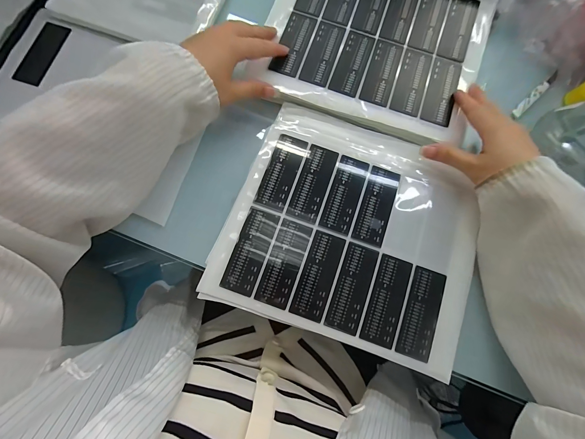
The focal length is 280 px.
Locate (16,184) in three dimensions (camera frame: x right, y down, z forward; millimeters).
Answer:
(-215, -27, 217)

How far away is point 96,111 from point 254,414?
0.284 m

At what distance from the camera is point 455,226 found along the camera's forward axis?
1.042 feet

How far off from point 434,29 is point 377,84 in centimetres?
11.6

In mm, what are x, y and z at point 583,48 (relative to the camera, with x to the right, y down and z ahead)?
(387, -227, 369)

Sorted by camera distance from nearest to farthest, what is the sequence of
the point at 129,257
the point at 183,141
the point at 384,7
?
1. the point at 183,141
2. the point at 384,7
3. the point at 129,257

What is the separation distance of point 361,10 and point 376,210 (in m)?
0.268

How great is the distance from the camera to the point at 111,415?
0.595 feet

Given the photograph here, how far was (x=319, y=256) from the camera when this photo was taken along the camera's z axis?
0.303 m

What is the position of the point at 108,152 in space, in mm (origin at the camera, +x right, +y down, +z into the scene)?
(-162, -59, 244)

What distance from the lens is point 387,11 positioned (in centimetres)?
36.4

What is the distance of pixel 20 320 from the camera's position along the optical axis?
210 millimetres

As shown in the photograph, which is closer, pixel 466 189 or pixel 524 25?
pixel 466 189

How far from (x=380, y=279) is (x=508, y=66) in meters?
0.390

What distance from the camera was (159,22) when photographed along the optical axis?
0.362 meters

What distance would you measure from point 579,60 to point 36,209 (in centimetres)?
66.0

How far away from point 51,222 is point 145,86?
14.2 centimetres

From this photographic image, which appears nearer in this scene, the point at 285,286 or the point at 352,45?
the point at 285,286

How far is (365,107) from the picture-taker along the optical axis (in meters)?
0.336

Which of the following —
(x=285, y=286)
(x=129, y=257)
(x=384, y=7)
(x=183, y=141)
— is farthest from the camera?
(x=129, y=257)

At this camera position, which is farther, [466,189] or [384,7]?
[384,7]

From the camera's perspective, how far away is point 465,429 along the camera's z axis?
59.0 centimetres

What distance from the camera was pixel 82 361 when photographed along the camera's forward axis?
23.9cm
